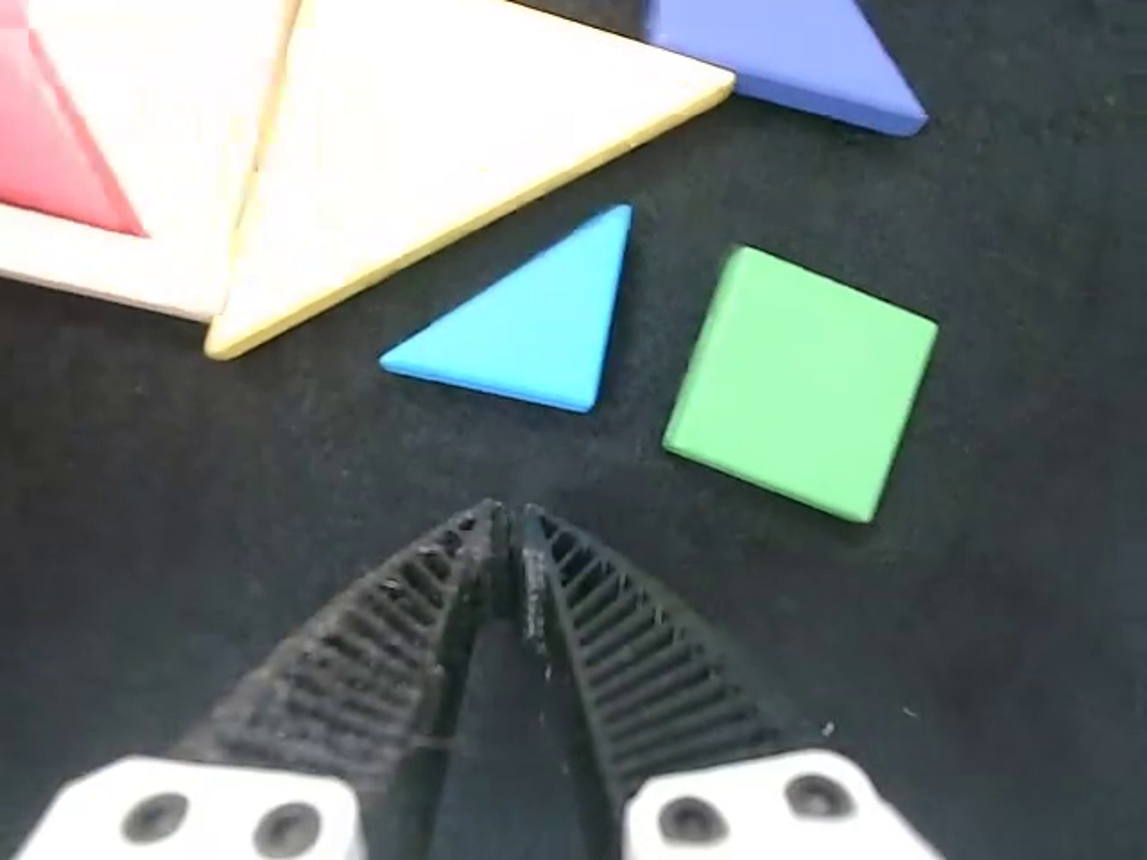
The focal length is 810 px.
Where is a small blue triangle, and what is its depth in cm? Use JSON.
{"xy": [527, 339], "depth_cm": 13.0}
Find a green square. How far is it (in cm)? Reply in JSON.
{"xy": [807, 368], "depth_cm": 13.0}
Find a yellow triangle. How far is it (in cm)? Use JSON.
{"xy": [432, 115], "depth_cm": 13.3}
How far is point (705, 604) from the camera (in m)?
0.135
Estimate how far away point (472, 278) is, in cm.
13.5
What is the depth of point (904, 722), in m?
0.136
